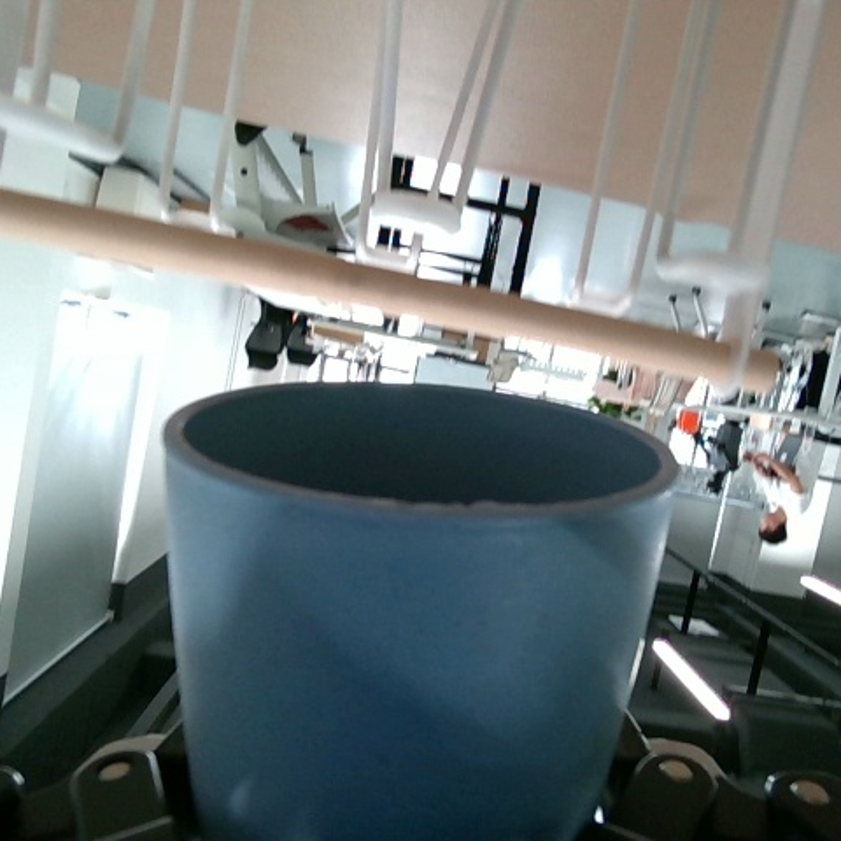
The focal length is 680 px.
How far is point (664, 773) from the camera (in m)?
0.109
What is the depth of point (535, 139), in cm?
49.1
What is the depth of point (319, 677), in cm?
7.7
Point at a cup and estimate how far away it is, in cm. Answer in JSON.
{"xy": [423, 598], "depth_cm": 7.3}
